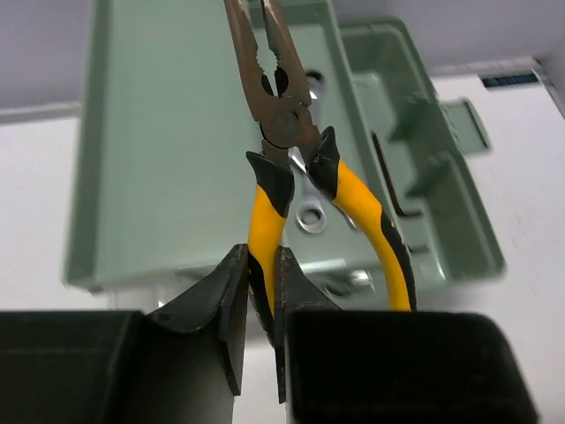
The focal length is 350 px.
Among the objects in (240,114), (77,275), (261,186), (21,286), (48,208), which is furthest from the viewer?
(48,208)

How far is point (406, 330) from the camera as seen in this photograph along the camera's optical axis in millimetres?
33

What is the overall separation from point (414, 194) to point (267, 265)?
1.503ft

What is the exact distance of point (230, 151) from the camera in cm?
34.0

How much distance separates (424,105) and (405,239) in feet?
0.642

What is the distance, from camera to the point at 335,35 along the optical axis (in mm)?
450

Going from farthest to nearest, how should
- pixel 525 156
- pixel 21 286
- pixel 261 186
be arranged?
pixel 525 156 > pixel 21 286 > pixel 261 186

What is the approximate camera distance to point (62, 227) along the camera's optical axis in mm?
513

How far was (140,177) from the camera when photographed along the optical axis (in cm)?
32.7

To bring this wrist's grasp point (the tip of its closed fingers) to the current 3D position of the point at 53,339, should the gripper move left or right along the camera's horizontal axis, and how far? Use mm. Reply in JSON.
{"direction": "left", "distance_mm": 16}

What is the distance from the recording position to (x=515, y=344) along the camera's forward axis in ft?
1.498

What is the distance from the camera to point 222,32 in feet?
1.327

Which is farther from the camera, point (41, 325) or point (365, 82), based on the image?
point (365, 82)

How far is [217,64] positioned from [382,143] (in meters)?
0.309

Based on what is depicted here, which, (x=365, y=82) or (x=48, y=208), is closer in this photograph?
(x=48, y=208)

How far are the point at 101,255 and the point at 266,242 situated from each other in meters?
0.220

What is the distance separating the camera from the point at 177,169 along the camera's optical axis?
33.2 centimetres

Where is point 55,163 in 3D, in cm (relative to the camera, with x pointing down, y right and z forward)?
(-8.3, -35.7, 55.6)

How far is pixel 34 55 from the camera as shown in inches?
20.53

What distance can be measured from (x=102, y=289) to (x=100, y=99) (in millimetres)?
197

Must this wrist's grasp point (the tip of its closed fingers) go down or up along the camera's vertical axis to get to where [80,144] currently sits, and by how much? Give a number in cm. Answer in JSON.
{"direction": "up", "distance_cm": 7.9}

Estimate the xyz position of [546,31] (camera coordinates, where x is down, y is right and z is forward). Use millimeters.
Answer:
(-331, 487, 620)

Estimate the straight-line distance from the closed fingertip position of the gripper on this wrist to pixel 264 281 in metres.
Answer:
0.018

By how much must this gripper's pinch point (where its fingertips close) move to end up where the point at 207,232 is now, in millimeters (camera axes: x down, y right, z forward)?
(-1, -55, 157)

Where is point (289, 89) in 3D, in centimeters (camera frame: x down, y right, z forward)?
(-4.5, 0.5, 12.3)

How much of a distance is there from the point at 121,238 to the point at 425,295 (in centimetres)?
39.6

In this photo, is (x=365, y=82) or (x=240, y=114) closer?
(x=240, y=114)
